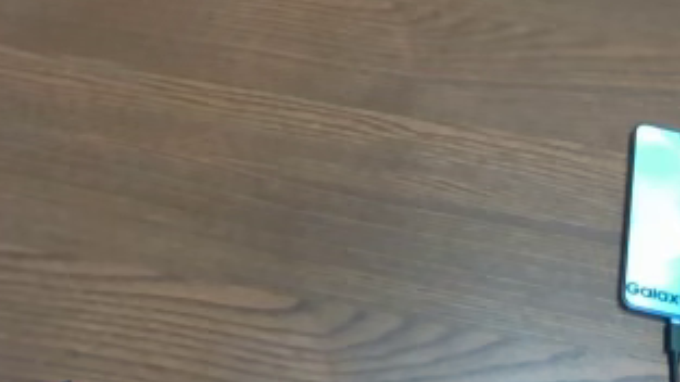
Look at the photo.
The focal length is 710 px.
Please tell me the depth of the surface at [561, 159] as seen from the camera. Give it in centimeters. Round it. ~52 cm.
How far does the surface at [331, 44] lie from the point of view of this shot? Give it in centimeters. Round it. ~58 cm.
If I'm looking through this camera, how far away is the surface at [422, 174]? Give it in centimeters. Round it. ~51 cm.
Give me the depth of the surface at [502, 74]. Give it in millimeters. ~561 mm.
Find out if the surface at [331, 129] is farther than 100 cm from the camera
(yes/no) No.
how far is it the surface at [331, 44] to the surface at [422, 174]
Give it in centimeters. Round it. ~14 cm.
